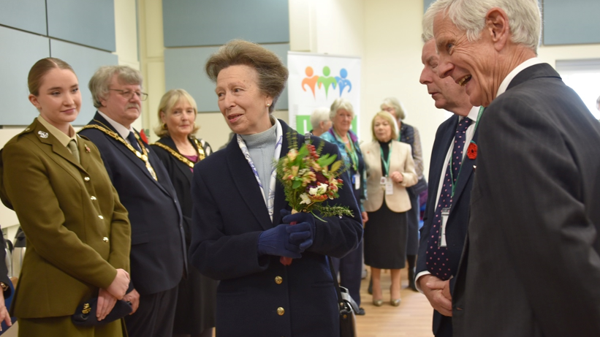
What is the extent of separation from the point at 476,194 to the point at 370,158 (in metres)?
4.05

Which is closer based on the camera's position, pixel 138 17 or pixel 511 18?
pixel 511 18

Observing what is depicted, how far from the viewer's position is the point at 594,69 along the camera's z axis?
8.14 meters

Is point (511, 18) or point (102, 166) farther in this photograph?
point (102, 166)

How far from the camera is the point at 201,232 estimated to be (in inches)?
73.6

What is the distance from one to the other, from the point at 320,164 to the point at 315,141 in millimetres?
262

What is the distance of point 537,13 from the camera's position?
113 centimetres

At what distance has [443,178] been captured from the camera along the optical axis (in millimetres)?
1760

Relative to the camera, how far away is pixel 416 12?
8273mm

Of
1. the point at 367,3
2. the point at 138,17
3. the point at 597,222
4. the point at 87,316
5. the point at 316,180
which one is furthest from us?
the point at 367,3

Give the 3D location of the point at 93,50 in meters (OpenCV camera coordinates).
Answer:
(-1.95, -1.11, 4.76)

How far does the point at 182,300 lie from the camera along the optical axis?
3167 millimetres

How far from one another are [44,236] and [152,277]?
0.65 m

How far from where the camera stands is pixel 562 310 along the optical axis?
90 centimetres

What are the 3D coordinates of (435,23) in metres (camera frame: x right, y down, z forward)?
(0.34, -0.36, 1.25)

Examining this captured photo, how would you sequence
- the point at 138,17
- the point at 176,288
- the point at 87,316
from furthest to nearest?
the point at 138,17
the point at 176,288
the point at 87,316

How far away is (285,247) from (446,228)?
1.71 ft

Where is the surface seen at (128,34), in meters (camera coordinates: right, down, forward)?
(-1.95, -1.53, 5.76)

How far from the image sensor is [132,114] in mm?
2711

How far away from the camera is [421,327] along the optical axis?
172 inches

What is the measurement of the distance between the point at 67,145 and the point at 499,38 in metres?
1.80

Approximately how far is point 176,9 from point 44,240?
478cm

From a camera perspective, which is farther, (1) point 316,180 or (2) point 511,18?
(1) point 316,180
